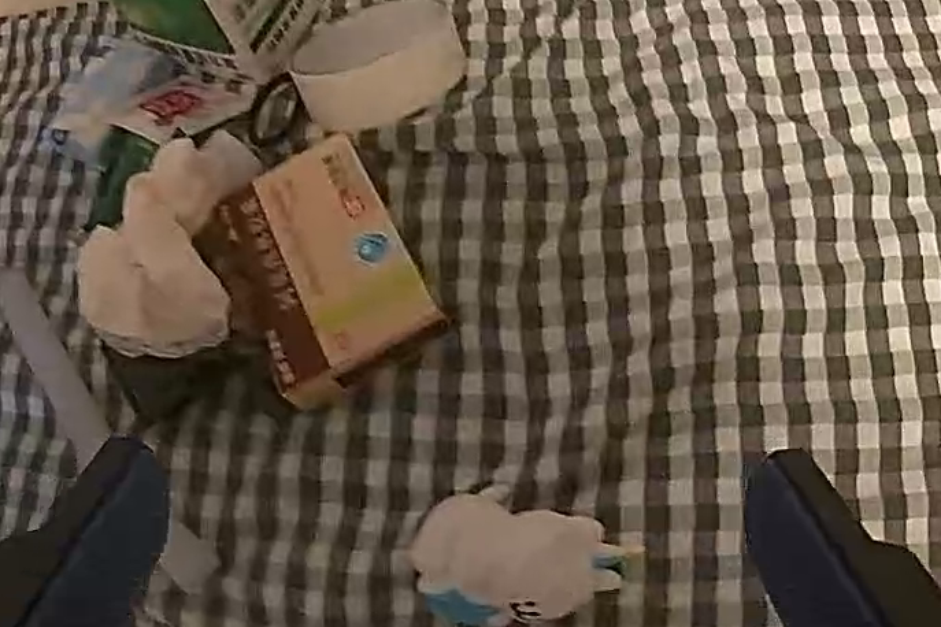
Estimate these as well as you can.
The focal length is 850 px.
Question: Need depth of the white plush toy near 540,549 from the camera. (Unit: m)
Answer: Roughly 0.304 meters.

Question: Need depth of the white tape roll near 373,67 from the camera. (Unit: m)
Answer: Roughly 0.406 meters.

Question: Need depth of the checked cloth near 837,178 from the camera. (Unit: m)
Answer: Roughly 0.347 meters.

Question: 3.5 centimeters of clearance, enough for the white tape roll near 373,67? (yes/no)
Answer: No.

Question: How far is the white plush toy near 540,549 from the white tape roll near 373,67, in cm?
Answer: Roughly 23.7 centimeters.

